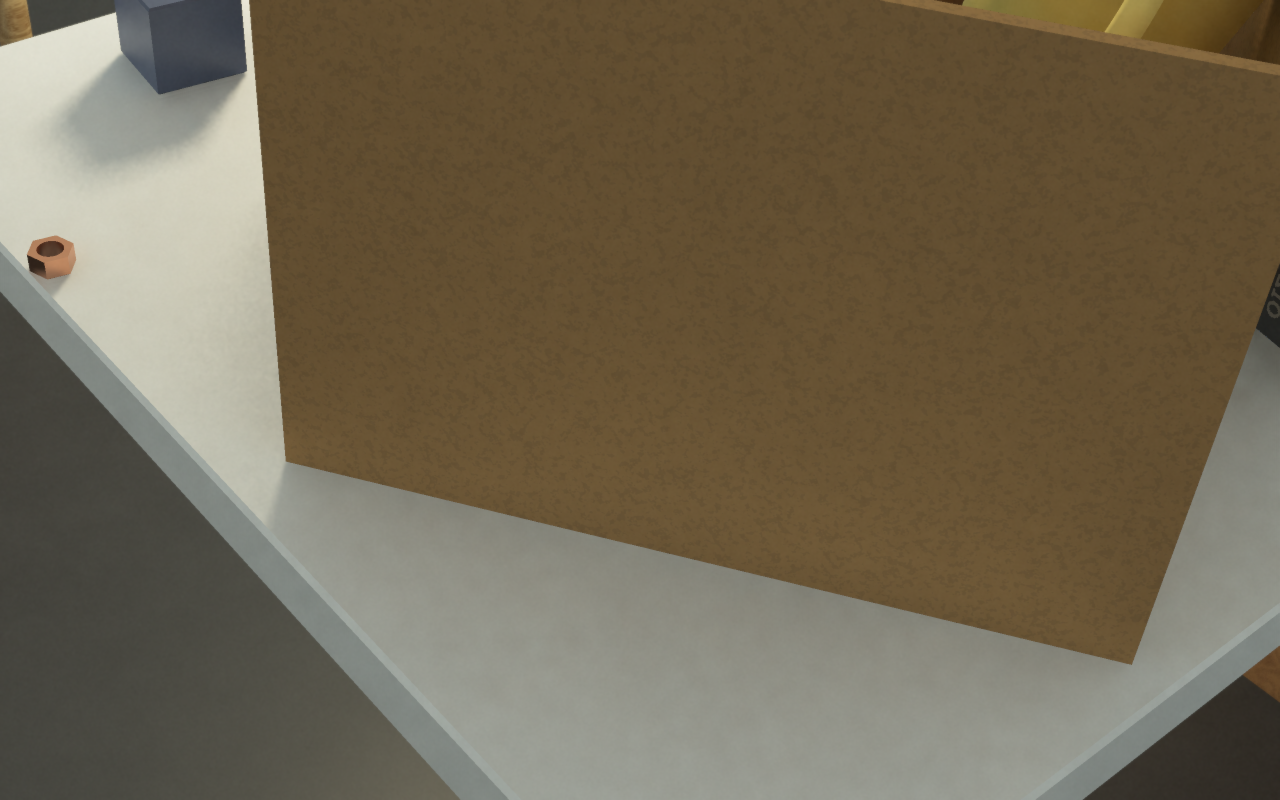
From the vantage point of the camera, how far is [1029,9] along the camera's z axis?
576mm

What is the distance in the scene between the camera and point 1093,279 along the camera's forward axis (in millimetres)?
514

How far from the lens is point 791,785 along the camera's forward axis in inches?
21.87

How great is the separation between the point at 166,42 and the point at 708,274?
1.217ft

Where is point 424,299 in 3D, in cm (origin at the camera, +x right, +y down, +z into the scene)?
(-6.9, -3.2, 58.4)

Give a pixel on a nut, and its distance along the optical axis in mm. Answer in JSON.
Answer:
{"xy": [51, 257], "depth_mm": 716}

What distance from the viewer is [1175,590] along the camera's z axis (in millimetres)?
630

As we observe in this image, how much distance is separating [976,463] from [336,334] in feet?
0.698

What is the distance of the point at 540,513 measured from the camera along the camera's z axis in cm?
63.1

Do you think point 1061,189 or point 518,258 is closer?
point 1061,189

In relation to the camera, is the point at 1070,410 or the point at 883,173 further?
the point at 1070,410

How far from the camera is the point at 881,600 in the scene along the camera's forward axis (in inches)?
24.19

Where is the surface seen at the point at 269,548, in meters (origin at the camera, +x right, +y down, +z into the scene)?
(-0.127, 0.051, 0.624)

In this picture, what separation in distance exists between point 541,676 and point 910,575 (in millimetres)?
127

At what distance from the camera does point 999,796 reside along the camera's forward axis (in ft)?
1.830

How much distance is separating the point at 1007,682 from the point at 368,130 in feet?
0.884

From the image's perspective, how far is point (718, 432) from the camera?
1.925 feet

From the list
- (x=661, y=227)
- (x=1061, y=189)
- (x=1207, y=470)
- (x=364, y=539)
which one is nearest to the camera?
(x=1061, y=189)
